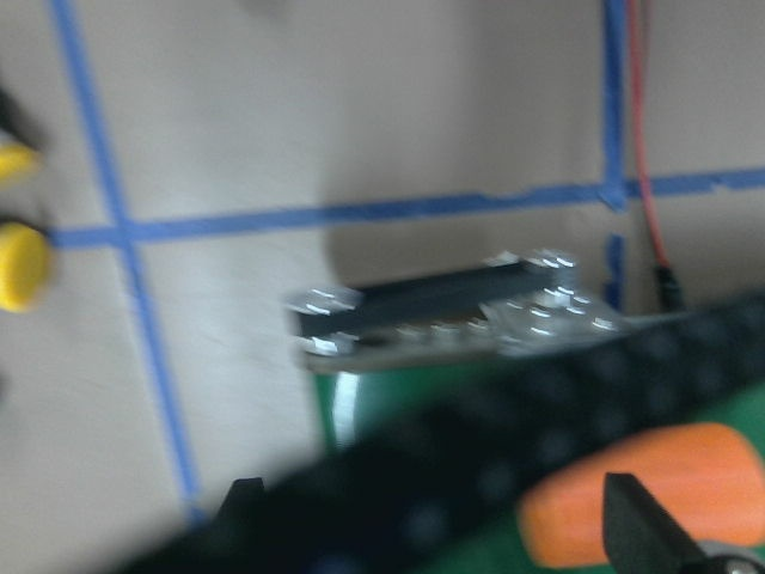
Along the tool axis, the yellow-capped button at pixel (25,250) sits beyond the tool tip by 0.099 meters.
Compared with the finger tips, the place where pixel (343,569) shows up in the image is lower.
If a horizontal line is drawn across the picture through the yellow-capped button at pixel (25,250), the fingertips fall below it.
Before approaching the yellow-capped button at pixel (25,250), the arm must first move 0.178 meters left and 0.064 meters up.
